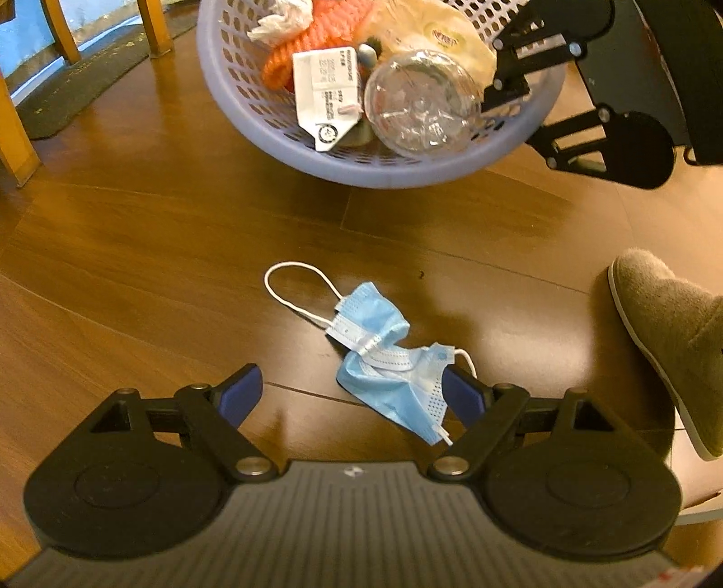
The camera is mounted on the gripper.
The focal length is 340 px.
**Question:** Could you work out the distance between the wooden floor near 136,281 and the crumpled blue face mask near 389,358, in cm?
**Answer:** 21.4

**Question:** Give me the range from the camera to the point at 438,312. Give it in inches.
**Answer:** 10.2

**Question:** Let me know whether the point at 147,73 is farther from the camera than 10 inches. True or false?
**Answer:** true

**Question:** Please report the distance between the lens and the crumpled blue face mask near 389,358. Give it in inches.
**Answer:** 8.6

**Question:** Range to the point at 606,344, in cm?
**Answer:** 26.0

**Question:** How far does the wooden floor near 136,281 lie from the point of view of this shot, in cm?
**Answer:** 23.8

